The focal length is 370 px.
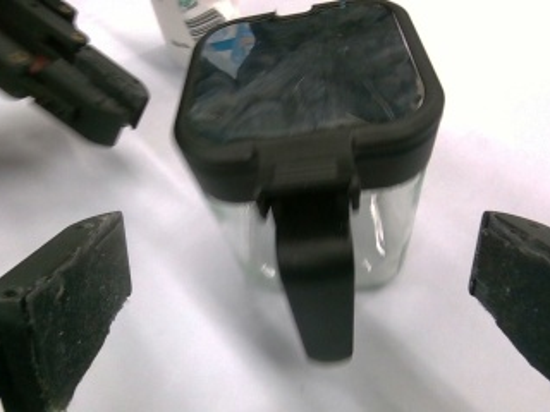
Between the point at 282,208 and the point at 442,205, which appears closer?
the point at 282,208

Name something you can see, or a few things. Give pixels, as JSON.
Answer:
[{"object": "black clip lid", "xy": [310, 95]}]

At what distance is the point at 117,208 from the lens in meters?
0.210

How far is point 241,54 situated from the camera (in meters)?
0.119

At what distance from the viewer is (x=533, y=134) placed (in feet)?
0.632

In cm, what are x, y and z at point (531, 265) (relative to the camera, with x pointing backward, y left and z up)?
(-7.4, -5.1, -1.2)

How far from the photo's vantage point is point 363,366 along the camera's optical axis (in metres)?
0.140

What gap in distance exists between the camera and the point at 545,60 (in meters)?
0.225

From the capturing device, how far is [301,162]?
0.075 meters

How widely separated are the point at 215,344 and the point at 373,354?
6.3 cm

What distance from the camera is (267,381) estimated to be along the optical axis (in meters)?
0.142

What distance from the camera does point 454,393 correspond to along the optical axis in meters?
0.130

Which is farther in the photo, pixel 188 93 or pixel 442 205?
pixel 442 205

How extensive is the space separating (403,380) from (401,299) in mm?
31

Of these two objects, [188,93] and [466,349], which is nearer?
[188,93]

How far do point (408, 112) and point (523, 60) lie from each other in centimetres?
19.0

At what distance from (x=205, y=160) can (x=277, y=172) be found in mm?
28

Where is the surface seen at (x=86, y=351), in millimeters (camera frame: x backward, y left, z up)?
(-73, 37, -29)
